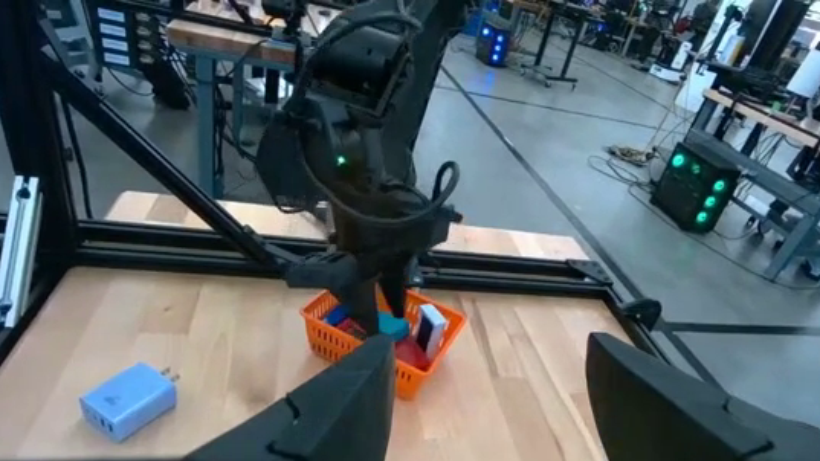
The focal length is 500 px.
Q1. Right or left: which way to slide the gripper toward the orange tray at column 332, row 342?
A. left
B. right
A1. A

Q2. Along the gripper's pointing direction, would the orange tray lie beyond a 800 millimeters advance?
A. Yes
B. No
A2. B

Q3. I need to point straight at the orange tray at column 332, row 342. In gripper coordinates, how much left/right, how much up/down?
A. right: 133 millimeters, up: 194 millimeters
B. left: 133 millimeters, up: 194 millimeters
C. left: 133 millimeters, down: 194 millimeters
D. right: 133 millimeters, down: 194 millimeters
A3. C

